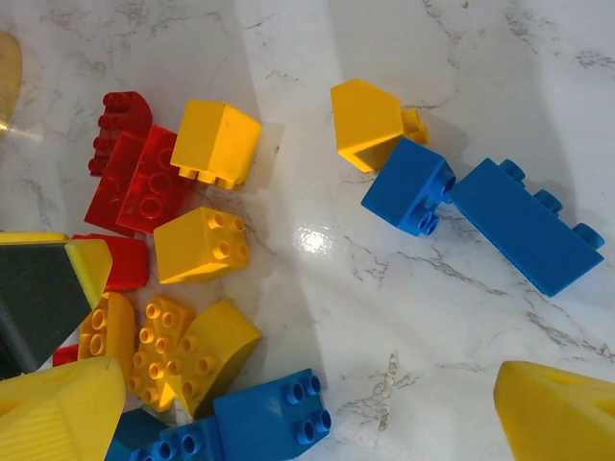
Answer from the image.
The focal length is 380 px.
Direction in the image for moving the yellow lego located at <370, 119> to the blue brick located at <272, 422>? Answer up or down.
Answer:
down
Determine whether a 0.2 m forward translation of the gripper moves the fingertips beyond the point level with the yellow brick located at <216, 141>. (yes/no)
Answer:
yes
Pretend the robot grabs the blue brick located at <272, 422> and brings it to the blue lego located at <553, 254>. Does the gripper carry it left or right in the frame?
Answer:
right
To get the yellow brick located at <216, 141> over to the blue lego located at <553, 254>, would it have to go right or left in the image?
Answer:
right
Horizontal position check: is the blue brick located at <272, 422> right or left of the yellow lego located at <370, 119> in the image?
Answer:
left
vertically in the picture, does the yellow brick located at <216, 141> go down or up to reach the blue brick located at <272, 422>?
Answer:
down
